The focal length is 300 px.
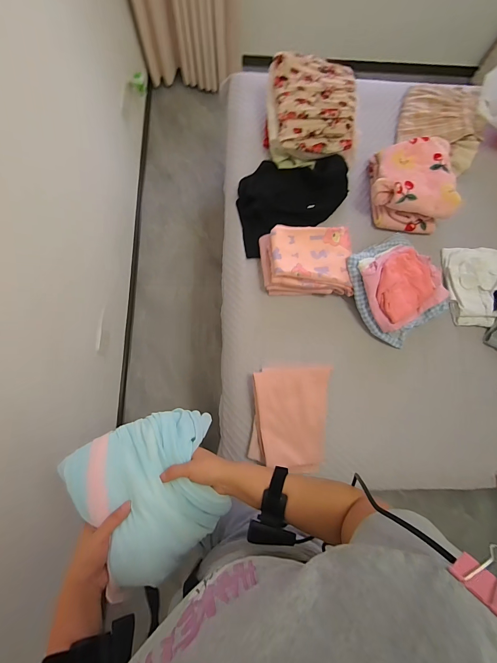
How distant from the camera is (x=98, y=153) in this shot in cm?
117.3

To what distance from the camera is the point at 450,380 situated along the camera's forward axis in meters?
0.91

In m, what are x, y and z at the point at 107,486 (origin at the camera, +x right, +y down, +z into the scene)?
(-0.235, 0.256, 0.497)

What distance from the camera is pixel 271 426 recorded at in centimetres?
80.1

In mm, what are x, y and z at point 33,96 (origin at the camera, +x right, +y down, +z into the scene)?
(-671, -733, 935)

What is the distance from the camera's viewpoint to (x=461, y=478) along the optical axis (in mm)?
891

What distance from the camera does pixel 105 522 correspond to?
467mm

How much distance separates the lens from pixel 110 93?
121.7 cm

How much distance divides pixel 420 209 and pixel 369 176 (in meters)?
0.22

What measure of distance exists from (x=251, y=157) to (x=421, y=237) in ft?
2.09

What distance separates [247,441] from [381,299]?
21.42 inches

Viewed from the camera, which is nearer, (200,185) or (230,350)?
(230,350)

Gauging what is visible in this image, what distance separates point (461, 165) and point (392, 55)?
1.35 m

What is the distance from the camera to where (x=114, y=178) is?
1.26m

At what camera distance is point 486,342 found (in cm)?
94.9

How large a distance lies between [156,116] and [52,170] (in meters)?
1.01

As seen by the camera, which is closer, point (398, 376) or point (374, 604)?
point (374, 604)

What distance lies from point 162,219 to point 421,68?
1867 mm

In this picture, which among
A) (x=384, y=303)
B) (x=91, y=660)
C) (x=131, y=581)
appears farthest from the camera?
(x=384, y=303)

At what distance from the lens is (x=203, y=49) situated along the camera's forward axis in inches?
60.63

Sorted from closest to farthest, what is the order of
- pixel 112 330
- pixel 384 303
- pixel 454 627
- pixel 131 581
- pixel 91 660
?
pixel 454 627 → pixel 91 660 → pixel 131 581 → pixel 384 303 → pixel 112 330

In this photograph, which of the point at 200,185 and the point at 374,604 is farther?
the point at 200,185

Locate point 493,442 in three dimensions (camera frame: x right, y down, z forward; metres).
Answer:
(0.744, 0.337, 0.910)
